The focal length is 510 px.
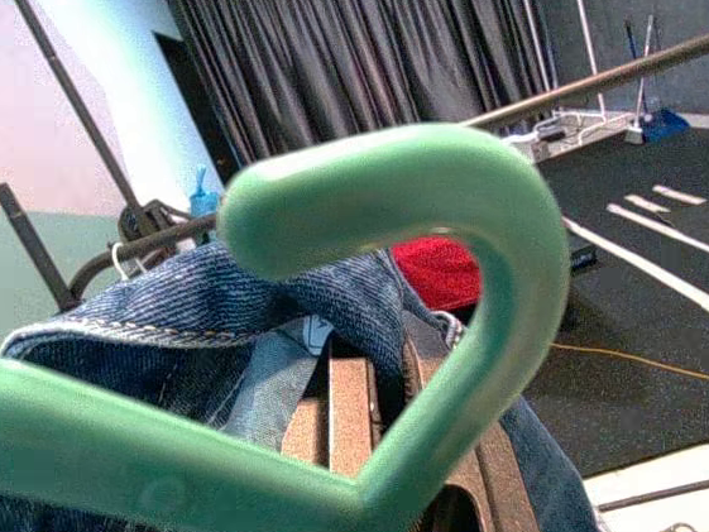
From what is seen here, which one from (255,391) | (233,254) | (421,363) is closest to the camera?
(233,254)

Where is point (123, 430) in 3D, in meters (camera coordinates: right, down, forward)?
(-0.025, 0.017, 0.053)

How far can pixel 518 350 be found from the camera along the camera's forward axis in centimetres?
6.2

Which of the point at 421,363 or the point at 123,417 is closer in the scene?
the point at 123,417

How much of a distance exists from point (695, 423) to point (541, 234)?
1266mm

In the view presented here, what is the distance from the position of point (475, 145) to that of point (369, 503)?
0.046 meters

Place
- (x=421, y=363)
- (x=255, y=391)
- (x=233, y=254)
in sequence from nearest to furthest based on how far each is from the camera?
1. (x=233, y=254)
2. (x=421, y=363)
3. (x=255, y=391)

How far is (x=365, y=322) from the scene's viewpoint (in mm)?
81

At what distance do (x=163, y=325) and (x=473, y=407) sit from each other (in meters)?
0.053

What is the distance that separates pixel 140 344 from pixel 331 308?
3.5 cm

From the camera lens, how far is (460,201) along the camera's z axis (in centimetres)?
6.6

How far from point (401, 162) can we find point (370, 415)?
1.31 inches

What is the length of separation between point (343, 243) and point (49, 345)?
6.1cm

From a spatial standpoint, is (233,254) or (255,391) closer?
(233,254)

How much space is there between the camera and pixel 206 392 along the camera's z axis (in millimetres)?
109

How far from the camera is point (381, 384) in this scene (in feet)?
0.257

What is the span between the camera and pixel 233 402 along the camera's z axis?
0.112m

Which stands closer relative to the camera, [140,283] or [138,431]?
[138,431]

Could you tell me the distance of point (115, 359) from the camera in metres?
0.092

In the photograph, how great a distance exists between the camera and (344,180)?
0.060 m

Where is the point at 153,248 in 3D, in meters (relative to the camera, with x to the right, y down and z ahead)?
(-0.250, -0.022, 0.626)

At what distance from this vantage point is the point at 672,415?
1127mm

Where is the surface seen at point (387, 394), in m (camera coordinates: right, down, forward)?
(0.005, 0.020, 0.079)
